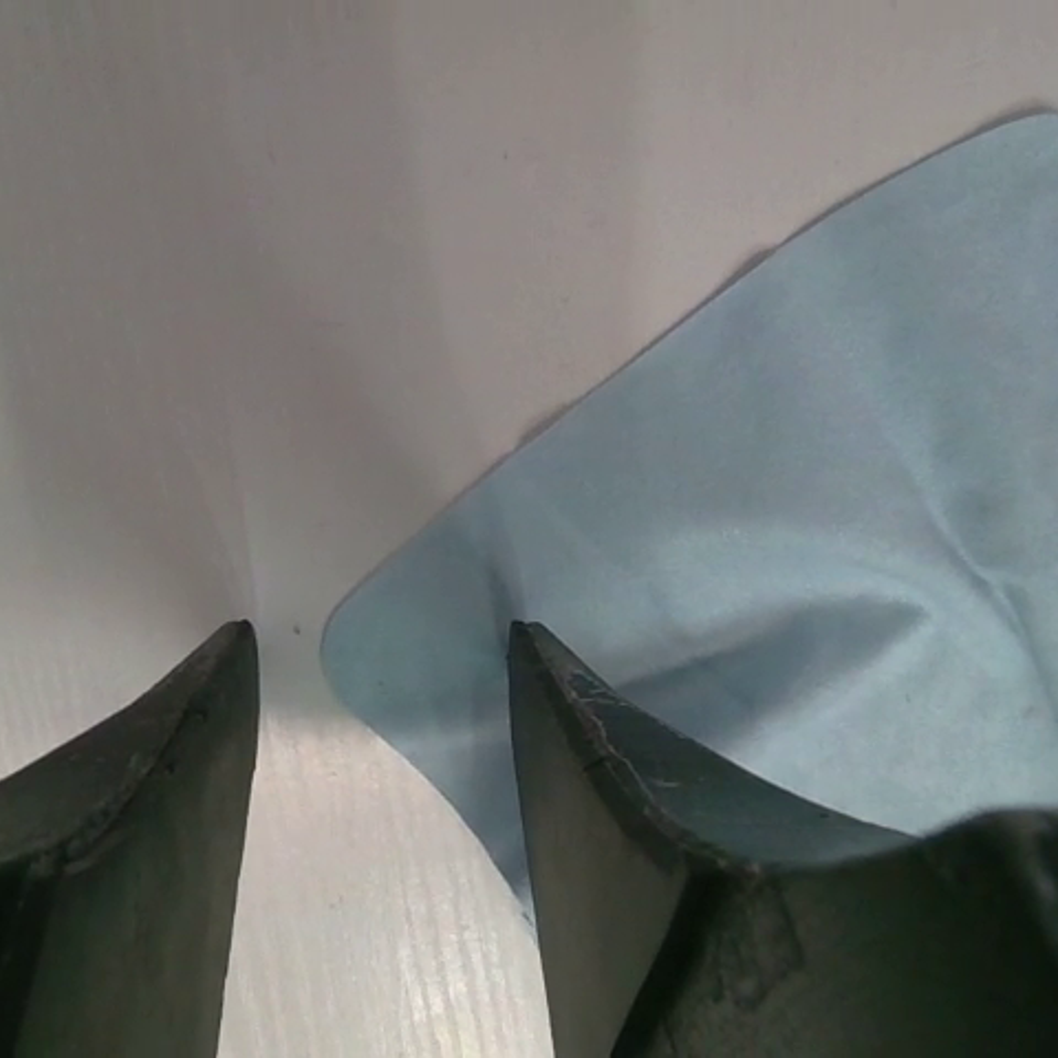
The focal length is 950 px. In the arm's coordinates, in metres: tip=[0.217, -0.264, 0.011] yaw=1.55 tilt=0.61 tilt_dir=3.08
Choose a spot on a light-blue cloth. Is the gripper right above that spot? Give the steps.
Light-blue cloth: at (851, 530)
Spot straight below the gripper: (381, 639)
Offset right in the image ≈ 0.074 m
Offset up in the image ≈ 0.018 m
Image right, in the arm's axes = (cos(yaw), sin(yaw)) = (cos(1.55), sin(1.55)) = (0.021, 1.000)
Image up, in the arm's axes = (-sin(yaw), cos(yaw)) = (-1.000, 0.021)
Move = offset right × image right + offset up × image up = 0.074 × (0.021, 1.000) + 0.018 × (-1.000, 0.021) = (-0.016, 0.074) m
New position = tip + move = (0.217, -0.264) + (-0.016, 0.074) = (0.201, -0.190) m
Distance to move = √((-0.016)² + 0.074²) = 0.076 m
Lined up (within 0.02 m)? 0.076 ≥ 0.02, so no
